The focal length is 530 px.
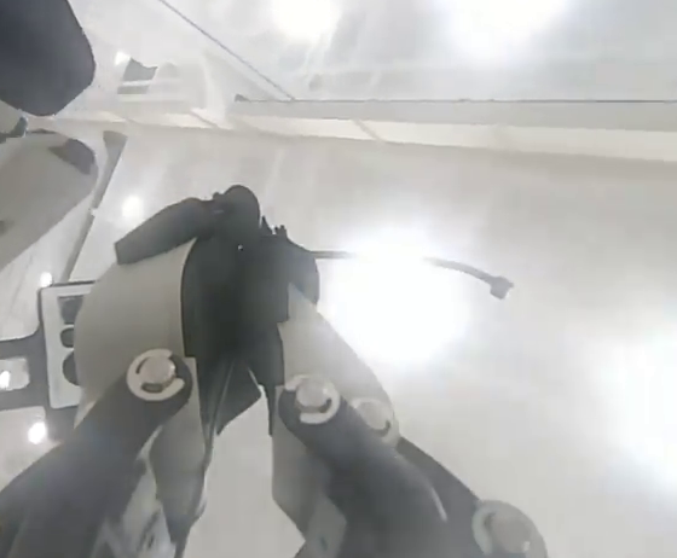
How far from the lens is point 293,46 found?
12.410ft

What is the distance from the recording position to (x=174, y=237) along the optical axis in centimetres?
12.7

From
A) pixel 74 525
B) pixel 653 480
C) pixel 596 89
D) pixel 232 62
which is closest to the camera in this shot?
pixel 74 525

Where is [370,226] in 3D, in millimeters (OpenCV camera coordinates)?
(135, -291, 2961)

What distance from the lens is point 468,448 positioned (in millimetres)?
2268

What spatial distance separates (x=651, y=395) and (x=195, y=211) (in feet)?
6.824

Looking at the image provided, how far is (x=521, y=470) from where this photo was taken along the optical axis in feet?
6.970

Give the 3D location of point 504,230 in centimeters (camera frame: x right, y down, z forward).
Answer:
(68.2, -22.2, 250.3)

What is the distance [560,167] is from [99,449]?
258.2 centimetres

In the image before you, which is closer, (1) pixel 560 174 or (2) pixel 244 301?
(2) pixel 244 301

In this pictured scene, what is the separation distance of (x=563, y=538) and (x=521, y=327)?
29.34 inches

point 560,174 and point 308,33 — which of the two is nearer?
point 560,174

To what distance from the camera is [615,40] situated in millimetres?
2337

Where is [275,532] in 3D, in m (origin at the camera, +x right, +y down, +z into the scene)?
(-0.326, 1.166, 2.526)

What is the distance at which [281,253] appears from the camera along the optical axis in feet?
0.446

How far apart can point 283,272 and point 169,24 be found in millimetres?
4187

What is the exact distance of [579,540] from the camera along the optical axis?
6.352 ft

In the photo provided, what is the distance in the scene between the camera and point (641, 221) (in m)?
2.196

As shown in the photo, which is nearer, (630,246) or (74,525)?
(74,525)

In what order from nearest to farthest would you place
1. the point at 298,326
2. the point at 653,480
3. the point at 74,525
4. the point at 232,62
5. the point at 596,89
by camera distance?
the point at 74,525 < the point at 298,326 < the point at 653,480 < the point at 596,89 < the point at 232,62

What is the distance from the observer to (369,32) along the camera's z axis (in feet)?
10.920

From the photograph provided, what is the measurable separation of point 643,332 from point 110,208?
4807mm

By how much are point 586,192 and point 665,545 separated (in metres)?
1.248
